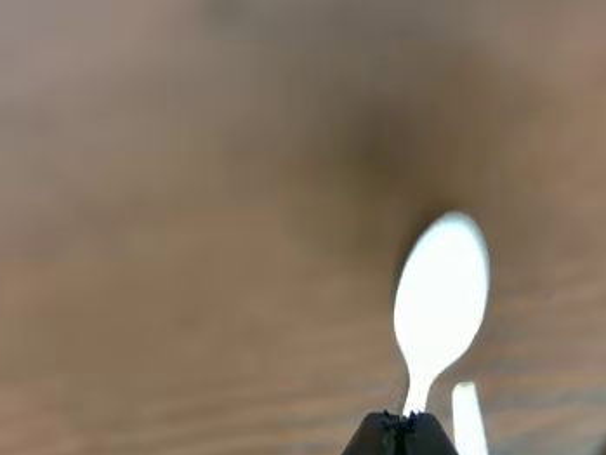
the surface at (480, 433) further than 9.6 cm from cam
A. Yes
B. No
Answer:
A
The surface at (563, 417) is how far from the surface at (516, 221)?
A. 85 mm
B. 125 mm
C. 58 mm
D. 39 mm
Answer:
A
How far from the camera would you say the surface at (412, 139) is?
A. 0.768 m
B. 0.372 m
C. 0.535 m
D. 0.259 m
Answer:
D
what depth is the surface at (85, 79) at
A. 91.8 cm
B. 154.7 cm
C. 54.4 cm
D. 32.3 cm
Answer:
D
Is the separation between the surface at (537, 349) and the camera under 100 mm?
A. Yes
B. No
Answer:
B
